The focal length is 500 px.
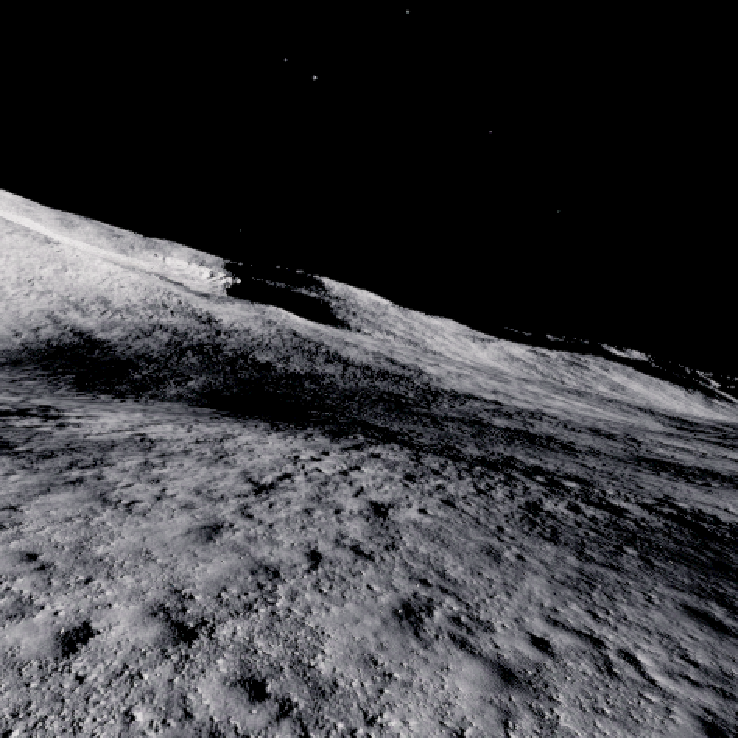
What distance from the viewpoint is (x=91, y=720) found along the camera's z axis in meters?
4.29

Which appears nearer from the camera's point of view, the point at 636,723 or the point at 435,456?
the point at 636,723

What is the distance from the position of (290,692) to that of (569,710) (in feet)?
10.4

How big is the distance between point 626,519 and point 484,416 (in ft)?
119

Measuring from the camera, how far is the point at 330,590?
24.8 ft

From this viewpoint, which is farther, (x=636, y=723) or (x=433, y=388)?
(x=433, y=388)

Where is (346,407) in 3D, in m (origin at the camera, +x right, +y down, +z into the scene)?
(-1.98, 4.02, 49.02)

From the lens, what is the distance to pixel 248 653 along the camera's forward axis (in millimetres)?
5597

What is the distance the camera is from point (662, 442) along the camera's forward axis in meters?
51.1

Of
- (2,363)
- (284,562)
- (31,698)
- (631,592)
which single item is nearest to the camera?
(31,698)

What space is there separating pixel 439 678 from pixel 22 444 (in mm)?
13328

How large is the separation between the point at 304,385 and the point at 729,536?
5350cm

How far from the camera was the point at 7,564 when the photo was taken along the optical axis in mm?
6842

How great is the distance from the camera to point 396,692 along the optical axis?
17.1ft

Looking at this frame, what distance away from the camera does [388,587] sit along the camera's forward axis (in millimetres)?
8006

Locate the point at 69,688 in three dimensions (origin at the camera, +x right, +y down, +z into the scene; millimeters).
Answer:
(-2685, 2926, 4634)

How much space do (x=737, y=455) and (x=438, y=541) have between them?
185 ft

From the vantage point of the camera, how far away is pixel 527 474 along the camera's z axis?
22879 mm

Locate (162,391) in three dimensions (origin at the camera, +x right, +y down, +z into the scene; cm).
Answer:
(-2071, 269, 5334)

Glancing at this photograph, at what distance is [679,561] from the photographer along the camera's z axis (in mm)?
11685

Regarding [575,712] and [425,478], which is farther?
[425,478]

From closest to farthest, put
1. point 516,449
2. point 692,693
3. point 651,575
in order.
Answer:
point 692,693
point 651,575
point 516,449

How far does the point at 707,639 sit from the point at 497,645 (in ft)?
13.4
